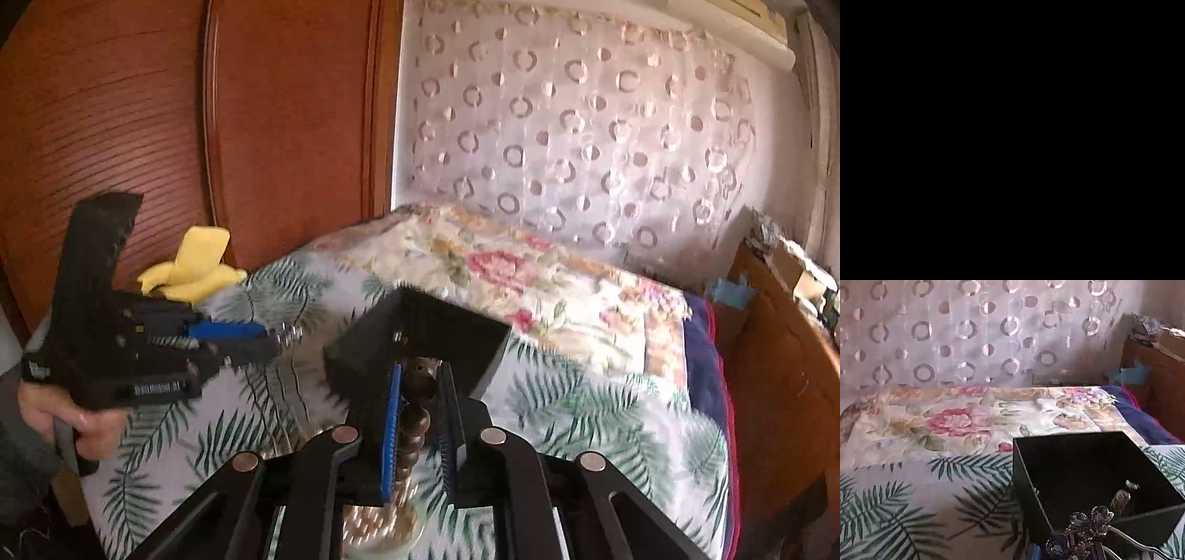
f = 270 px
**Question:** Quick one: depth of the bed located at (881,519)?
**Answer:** around 246 mm

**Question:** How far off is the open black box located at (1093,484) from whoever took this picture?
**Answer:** around 291 mm

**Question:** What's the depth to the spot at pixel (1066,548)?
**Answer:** around 114 mm

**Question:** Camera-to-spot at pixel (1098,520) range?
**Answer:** around 123 mm

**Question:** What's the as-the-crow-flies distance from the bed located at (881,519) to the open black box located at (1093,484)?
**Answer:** around 236 mm

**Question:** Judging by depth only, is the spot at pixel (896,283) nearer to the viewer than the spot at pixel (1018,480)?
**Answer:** no

